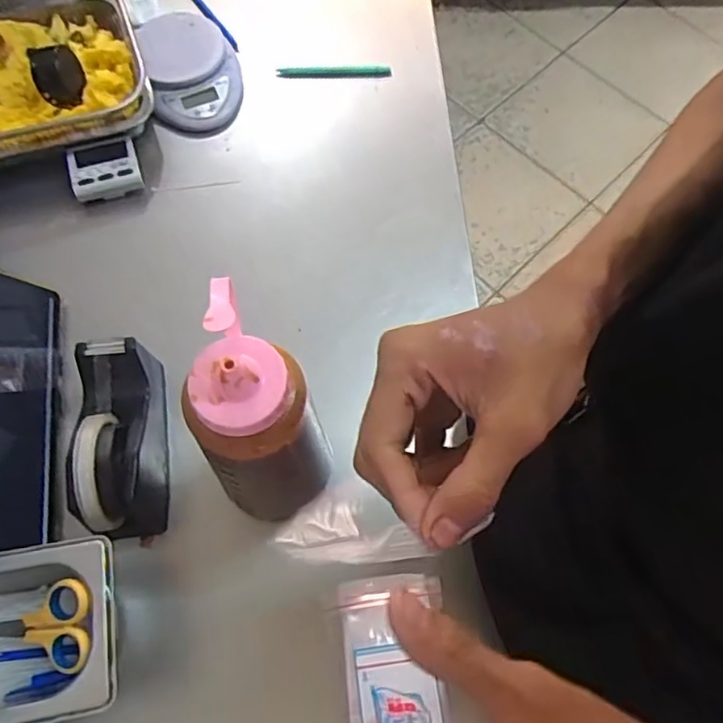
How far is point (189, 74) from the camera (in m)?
0.686
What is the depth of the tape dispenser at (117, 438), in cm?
52.5
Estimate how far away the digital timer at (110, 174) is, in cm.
65.8
